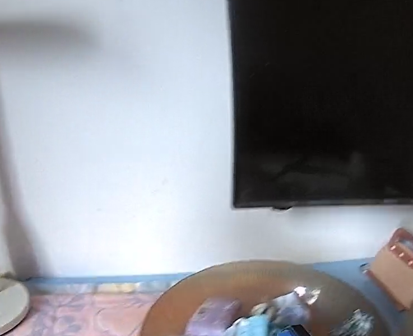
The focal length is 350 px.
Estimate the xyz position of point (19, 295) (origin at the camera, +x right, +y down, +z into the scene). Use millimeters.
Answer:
(-275, 186, 434)

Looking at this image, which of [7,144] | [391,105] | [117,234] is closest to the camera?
[391,105]

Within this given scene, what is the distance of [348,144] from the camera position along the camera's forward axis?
410 mm

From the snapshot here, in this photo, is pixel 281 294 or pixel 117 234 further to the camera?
pixel 117 234

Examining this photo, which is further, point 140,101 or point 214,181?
point 214,181

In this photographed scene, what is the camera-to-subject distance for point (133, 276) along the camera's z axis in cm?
53.4

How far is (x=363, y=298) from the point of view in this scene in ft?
1.19

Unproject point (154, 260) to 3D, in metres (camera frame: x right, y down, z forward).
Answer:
(-0.081, 0.148, 0.534)

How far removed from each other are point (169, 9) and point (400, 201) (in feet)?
1.34

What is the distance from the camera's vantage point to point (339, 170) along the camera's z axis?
41.7cm

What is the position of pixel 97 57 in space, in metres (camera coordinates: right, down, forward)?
(-0.139, -0.154, 0.436)

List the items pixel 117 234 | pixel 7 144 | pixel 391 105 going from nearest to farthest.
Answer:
1. pixel 391 105
2. pixel 7 144
3. pixel 117 234

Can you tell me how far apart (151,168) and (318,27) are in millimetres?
298

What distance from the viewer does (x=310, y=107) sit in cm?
39.0

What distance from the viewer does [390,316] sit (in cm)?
44.0

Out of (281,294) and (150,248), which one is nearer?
(281,294)

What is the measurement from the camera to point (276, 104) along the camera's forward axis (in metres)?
0.38

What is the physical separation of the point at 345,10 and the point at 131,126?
32.4 cm

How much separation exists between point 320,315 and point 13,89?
0.51 metres

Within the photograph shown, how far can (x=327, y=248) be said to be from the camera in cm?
57.5

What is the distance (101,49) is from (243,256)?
15.13 inches

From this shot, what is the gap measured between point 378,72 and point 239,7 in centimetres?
18.7

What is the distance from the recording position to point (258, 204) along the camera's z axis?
0.41 m
